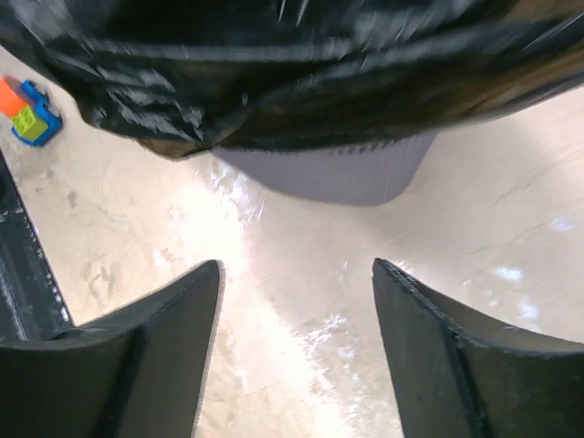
- the spot at (x=307, y=215) depth from viewpoint: 40 centimeters
- foreground pick, the spot at (x=468, y=324) vs the spot at (x=508, y=186): the spot at (x=468, y=324)
- nearer item, the spot at (x=397, y=424) vs the spot at (x=27, y=119): the spot at (x=397, y=424)
